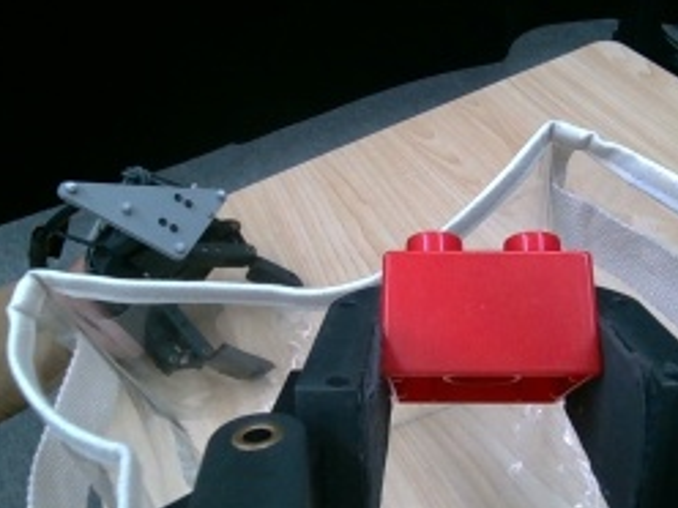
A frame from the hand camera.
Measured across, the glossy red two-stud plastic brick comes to 3.3 centimetres.
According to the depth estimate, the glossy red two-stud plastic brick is 9.2 centimetres from the camera.
